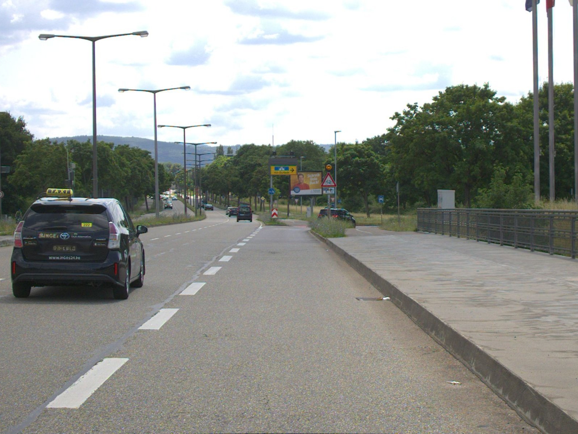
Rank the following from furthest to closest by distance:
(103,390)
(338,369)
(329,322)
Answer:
1. (329,322)
2. (338,369)
3. (103,390)

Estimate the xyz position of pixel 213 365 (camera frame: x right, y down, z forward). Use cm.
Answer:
(-68, 132, 1111)

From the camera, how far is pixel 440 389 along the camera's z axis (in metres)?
9.90

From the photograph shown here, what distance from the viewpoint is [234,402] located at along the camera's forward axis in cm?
913

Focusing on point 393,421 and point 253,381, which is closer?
point 393,421

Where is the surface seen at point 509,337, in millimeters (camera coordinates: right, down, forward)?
(2076, 1125, 11680)

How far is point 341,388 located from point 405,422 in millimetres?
1561

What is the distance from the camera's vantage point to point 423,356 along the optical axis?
1192 cm

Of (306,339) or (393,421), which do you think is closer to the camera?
(393,421)

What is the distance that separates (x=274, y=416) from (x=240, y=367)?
2464 millimetres

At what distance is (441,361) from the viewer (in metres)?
11.6

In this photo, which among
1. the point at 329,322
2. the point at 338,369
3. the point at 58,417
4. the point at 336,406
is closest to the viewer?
the point at 58,417

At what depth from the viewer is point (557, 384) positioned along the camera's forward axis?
349 inches

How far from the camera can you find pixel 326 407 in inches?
355

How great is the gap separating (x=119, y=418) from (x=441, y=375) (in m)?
3.27

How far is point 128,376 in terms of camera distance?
34.1 feet

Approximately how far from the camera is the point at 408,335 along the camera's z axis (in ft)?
45.8

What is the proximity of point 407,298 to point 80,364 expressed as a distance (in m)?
8.46

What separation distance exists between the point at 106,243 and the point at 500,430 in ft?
33.6

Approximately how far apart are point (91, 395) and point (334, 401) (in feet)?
6.02

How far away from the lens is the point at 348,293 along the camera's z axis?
65.5ft

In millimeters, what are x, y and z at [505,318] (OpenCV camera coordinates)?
(2357, 1103, 13521)
